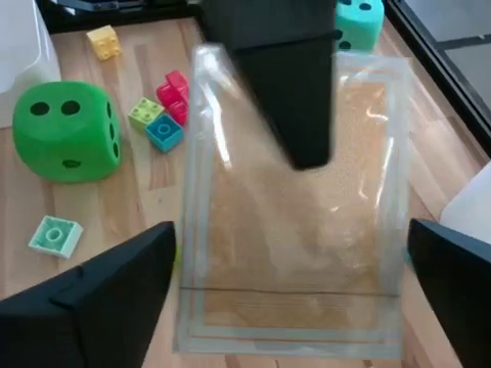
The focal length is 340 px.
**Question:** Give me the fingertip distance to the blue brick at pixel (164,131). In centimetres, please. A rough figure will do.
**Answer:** about 32 centimetres

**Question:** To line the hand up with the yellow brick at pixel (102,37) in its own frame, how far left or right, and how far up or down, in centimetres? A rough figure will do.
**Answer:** left 23 centimetres, up 8 centimetres

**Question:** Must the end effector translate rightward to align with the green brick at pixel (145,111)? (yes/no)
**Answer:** no

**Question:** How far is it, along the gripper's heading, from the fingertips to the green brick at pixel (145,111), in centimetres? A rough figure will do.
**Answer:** about 30 centimetres

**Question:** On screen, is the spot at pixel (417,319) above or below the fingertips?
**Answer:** below

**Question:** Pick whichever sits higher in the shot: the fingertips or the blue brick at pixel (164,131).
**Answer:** the blue brick at pixel (164,131)

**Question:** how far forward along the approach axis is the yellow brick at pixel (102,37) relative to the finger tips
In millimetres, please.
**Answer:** about 377 millimetres

